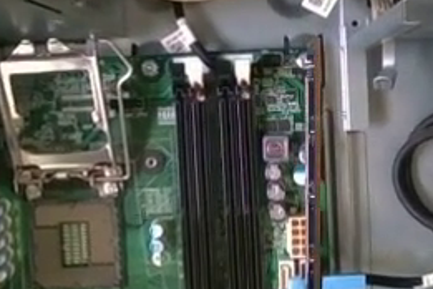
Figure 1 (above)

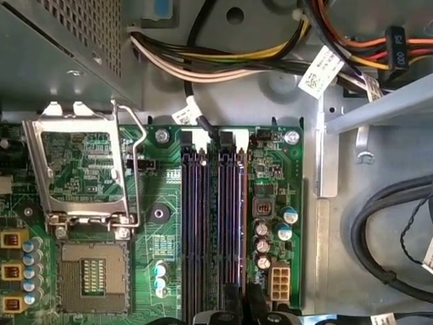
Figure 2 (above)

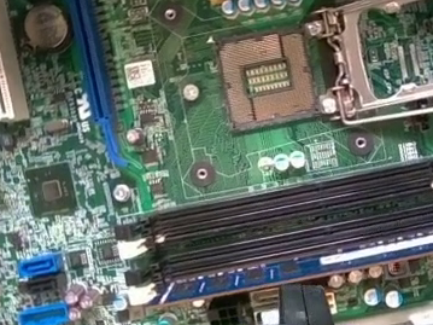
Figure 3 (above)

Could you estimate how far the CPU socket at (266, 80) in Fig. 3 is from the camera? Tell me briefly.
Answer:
Estimated at 220 mm.
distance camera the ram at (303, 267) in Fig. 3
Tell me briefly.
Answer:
203 mm from the camera.
